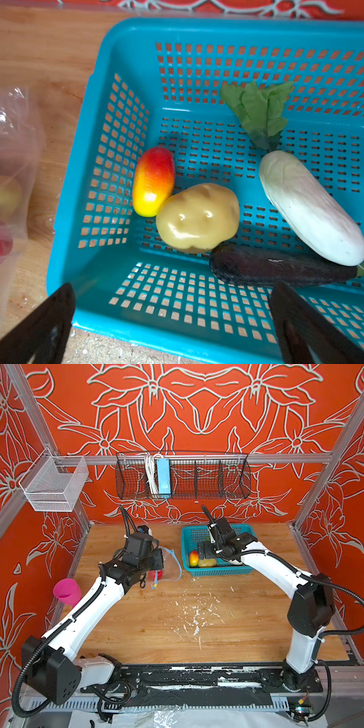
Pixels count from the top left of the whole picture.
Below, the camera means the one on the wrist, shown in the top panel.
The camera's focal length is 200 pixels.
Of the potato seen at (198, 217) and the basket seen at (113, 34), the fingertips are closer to the potato.
